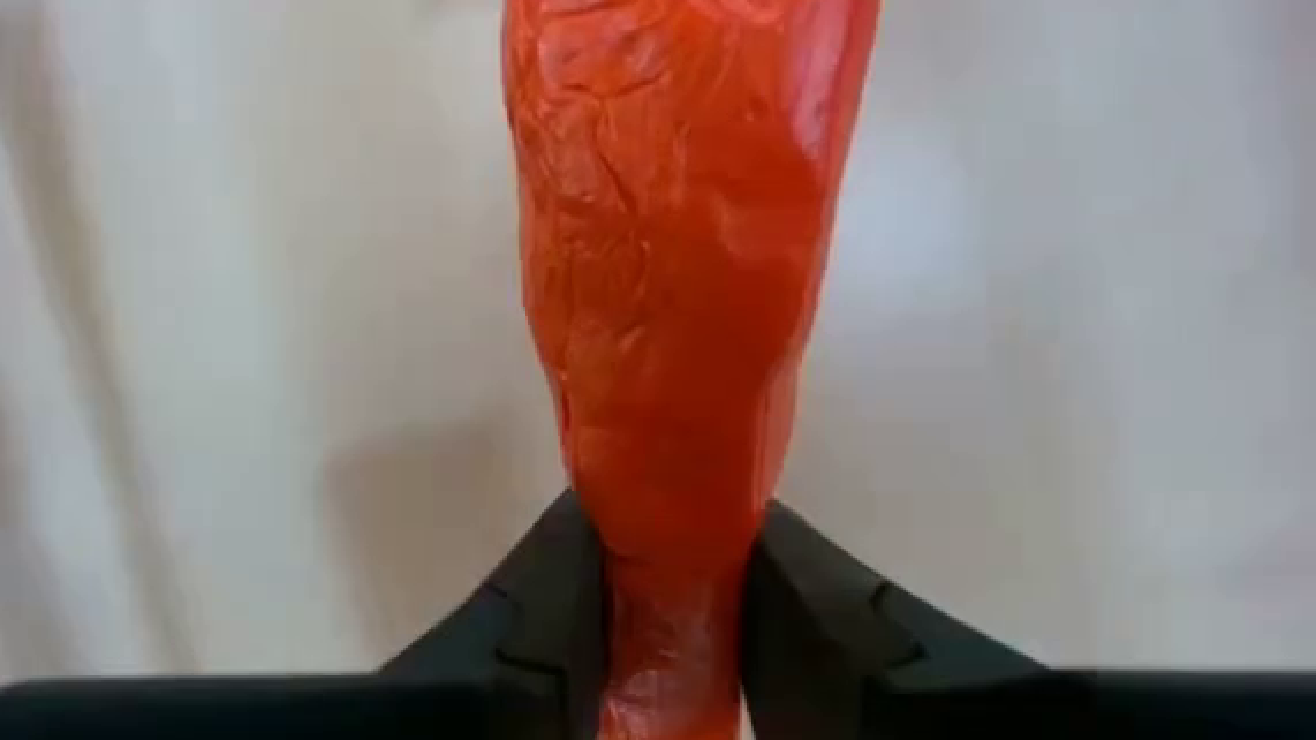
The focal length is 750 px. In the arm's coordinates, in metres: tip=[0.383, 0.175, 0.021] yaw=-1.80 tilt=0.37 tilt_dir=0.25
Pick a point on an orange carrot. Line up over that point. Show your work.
Orange carrot: at (685, 250)
Going straight down, the gripper lands at: (661, 522)
Gap right in the picture ≈ 0.006 m
Gap up in the picture ≈ 0.033 m
Picture right, in the arm's axes = (cos(yaw), sin(yaw)) = (cos(-1.80), sin(-1.80)) = (-0.227, -0.974)
Picture up, in the arm's axes = (-sin(yaw), cos(yaw)) = (0.974, -0.227)
Move = gap right × picture right + gap up × picture up = 0.006 × (-0.227, -0.974) + 0.033 × (0.974, -0.227) = (0.031, -0.013) m
New position = tip + move = (0.383, 0.175) + (0.031, -0.013) = (0.414, 0.162) m
Distance to move = √(0.031² + (-0.013)²) = 0.034 m
Lined up already (within 0.02 m)? 0.034 ≥ 0.02, so no
